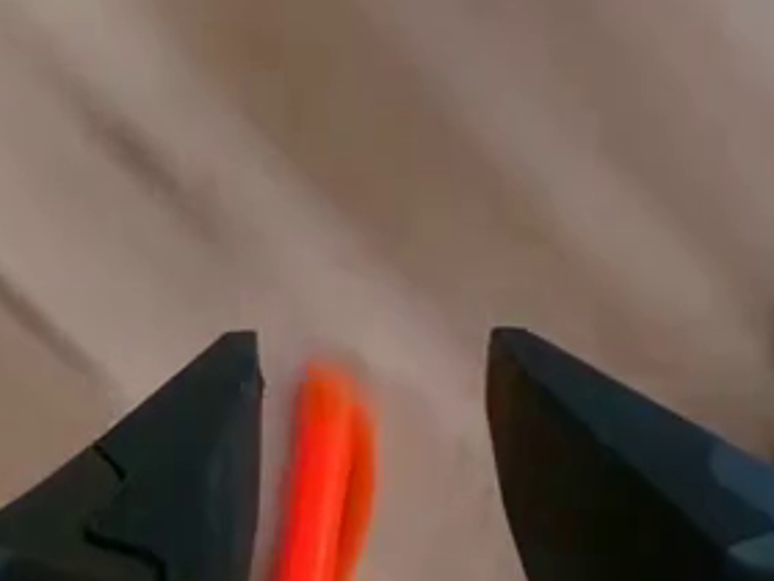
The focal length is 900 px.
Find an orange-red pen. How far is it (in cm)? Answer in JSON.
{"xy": [330, 482], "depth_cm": 18.8}
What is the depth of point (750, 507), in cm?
6.3
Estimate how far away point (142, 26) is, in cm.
16.8
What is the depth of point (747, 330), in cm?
19.3
